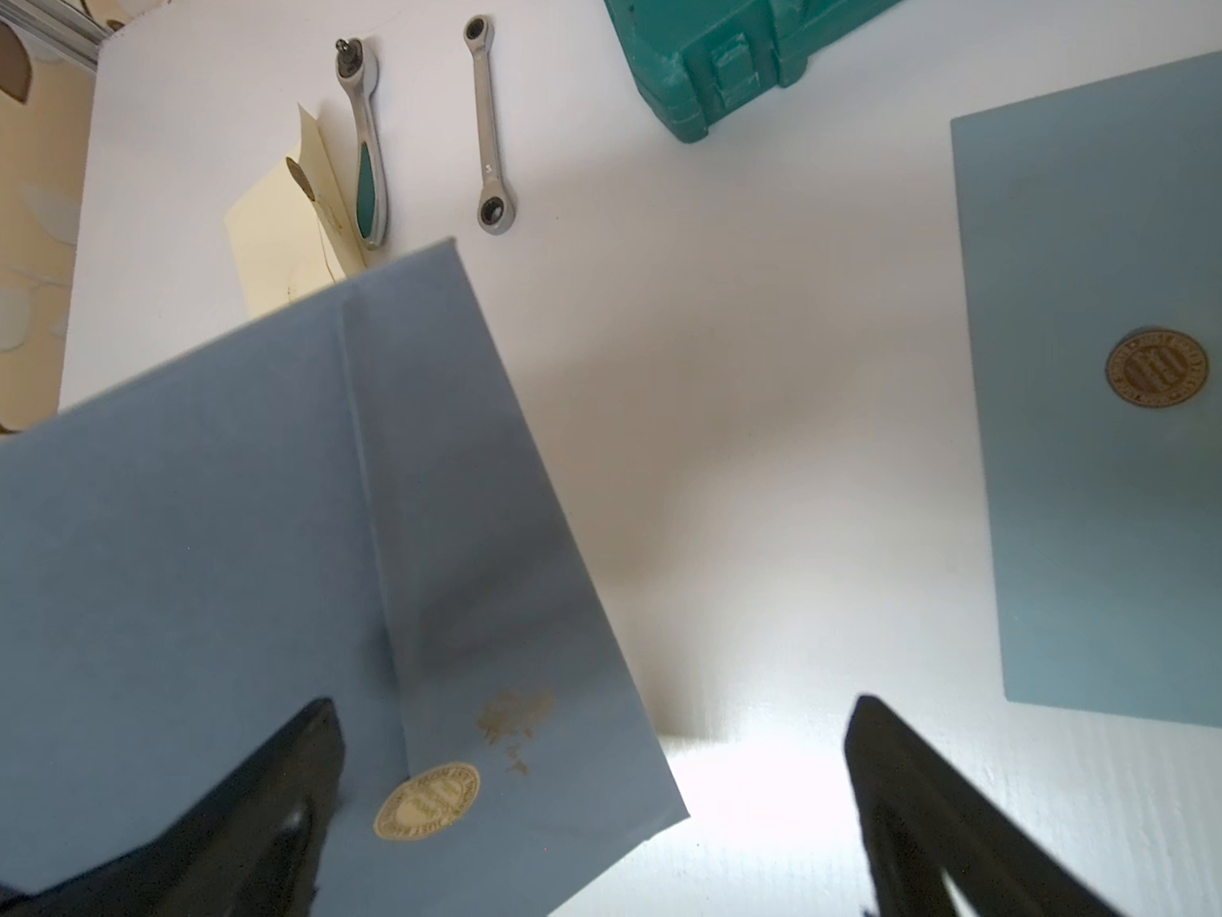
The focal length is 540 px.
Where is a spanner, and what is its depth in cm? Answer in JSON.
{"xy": [497, 208], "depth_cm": 33.1}
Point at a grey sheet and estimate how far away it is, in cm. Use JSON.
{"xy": [1168, 574], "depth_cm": 18.7}
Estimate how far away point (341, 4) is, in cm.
42.8
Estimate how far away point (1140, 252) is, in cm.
20.2
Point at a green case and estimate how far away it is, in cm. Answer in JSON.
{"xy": [720, 22], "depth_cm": 23.2}
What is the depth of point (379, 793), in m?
0.125
